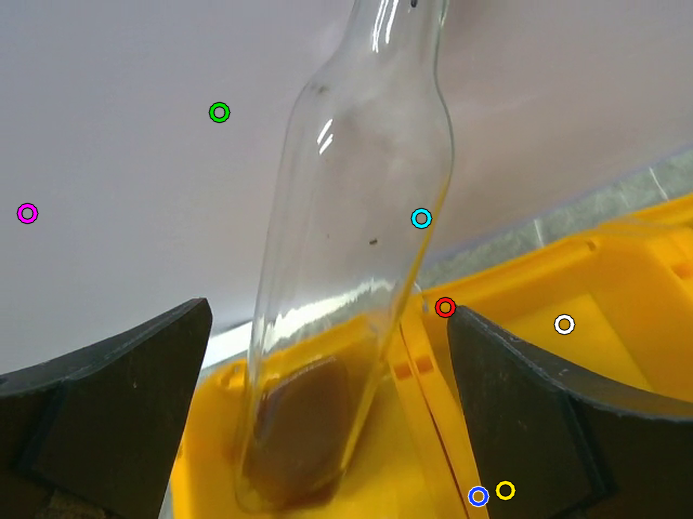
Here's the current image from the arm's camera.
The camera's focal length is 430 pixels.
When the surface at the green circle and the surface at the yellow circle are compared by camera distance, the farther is the surface at the green circle.
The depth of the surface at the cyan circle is 26.0 centimeters.
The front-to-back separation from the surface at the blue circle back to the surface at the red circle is 7.3 centimeters.
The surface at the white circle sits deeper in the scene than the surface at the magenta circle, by 5.6 centimeters.
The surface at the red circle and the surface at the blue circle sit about 9.5 centimeters from each other.
